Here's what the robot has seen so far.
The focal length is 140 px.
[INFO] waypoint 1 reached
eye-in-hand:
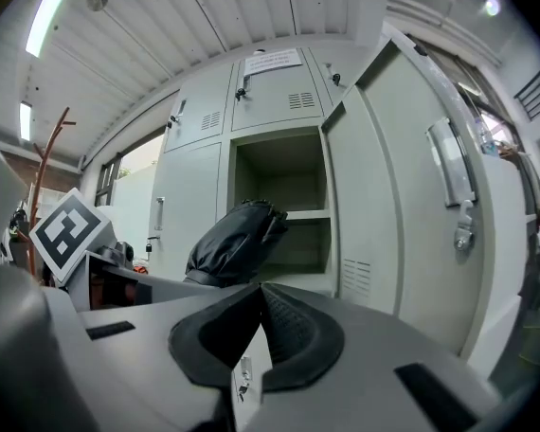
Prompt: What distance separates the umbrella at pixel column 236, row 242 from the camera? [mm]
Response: The umbrella at pixel column 236, row 242 sits about 148 mm away.

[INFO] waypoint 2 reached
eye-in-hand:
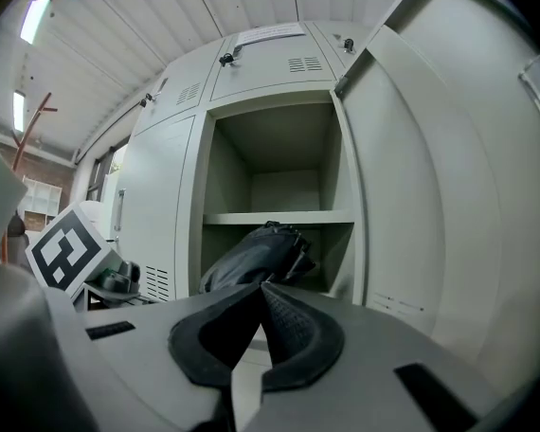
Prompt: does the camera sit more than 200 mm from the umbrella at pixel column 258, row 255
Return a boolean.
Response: false

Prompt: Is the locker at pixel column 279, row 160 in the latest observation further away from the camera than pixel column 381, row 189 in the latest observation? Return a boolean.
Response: true

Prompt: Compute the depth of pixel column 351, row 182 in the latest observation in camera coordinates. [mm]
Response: 174 mm or so.

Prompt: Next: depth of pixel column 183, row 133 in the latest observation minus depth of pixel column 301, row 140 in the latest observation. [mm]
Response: Just about -147 mm.

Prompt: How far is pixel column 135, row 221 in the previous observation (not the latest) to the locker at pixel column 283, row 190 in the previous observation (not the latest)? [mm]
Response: I get 1975 mm.

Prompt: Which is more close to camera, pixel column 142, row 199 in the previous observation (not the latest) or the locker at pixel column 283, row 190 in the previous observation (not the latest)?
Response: The nearer one is the locker at pixel column 283, row 190 in the previous observation (not the latest).

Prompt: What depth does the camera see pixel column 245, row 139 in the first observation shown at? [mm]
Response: Pixel column 245, row 139 in the first observation shown sits about 371 mm away.

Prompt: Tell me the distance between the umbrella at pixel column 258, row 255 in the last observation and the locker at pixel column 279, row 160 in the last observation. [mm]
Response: Roughly 455 mm in a straight line.

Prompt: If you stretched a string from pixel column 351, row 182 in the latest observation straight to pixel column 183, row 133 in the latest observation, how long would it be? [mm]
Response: Straight line: 325 mm.

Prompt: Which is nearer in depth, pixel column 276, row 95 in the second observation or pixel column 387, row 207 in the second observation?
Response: Pixel column 387, row 207 in the second observation, it seems.

